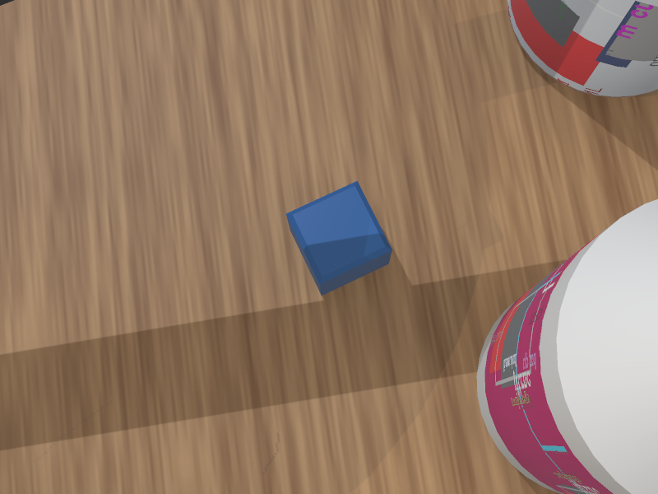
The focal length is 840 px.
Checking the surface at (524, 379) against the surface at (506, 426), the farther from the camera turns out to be the surface at (506, 426).
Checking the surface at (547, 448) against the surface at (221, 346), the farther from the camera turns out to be the surface at (221, 346).
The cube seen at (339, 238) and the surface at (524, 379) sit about 7.3 cm from each other.
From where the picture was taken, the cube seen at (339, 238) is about 23.7 cm away.
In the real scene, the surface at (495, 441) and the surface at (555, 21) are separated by 12.2 cm, point to point.
